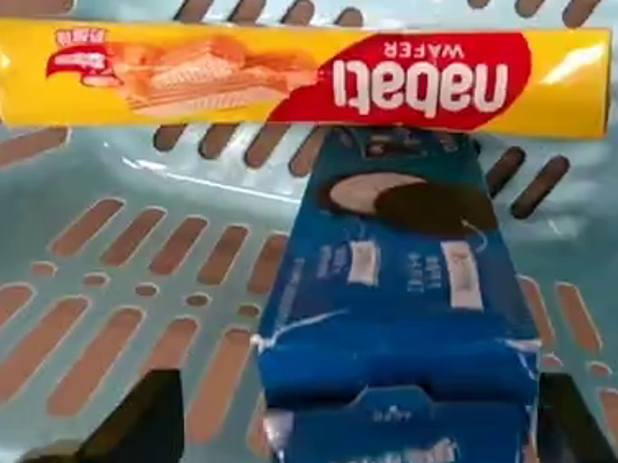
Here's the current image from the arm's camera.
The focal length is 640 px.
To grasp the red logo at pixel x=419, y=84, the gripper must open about 2.7 centimetres.
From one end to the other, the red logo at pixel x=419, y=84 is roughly 6.5 centimetres.
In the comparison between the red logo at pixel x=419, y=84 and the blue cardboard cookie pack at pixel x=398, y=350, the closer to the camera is the blue cardboard cookie pack.
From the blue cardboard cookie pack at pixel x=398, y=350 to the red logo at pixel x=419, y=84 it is 9.0 centimetres.
